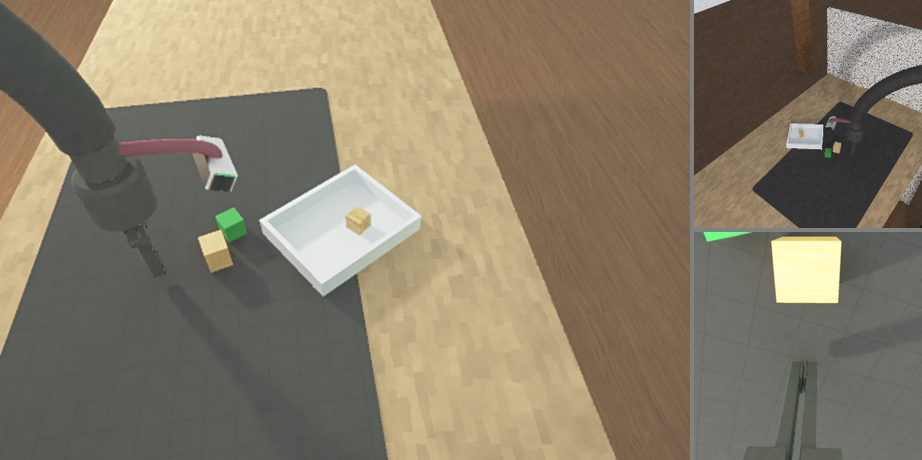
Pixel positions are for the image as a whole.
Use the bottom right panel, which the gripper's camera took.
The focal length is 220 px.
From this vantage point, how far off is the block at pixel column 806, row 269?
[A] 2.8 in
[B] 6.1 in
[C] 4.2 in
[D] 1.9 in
C
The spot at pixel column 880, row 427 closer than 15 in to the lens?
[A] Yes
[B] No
A
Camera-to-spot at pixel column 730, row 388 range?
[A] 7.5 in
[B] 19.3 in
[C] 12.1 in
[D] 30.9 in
A
